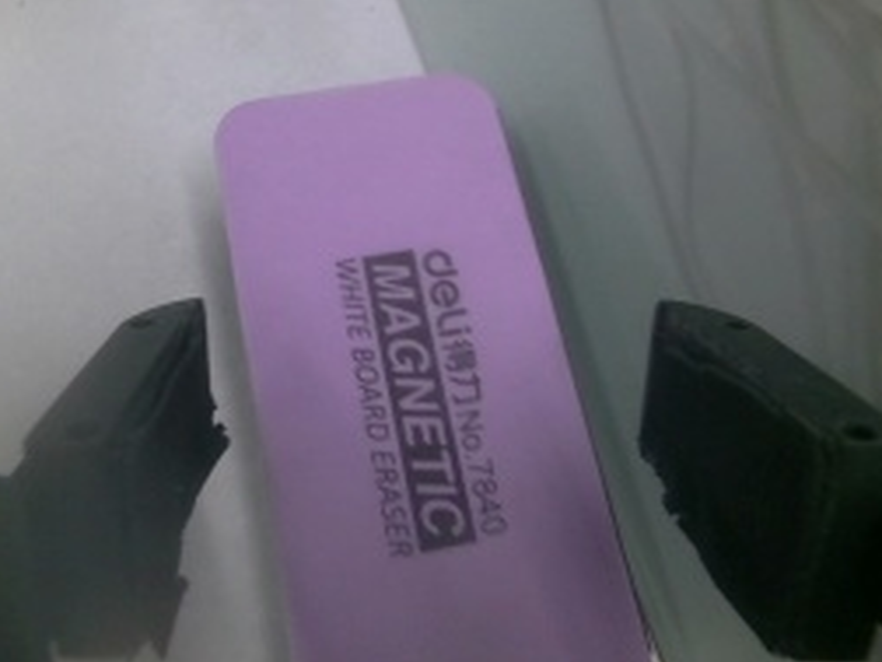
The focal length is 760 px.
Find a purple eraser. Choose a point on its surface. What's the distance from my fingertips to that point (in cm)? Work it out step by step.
Where the fingertips would meet: at (419, 348), depth ≈ 11.2 cm
Purple eraser: at (456, 576), depth ≈ 10.8 cm
Forward = object depth - fingertip depth = 10.8 - 11.2 = -0.4 cm
Right of the fingertips ≈ 0.5 cm
Down from the fingertips ≈ 3.2 cm
Total distance = sqrt(forward^2 + right^2 + down^2) = sqrt((-0.4)^2 + 0.5^2 + 3.2^2) = 3.3 cm
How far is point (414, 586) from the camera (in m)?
0.107
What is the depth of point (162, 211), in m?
0.154
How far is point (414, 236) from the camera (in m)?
0.125
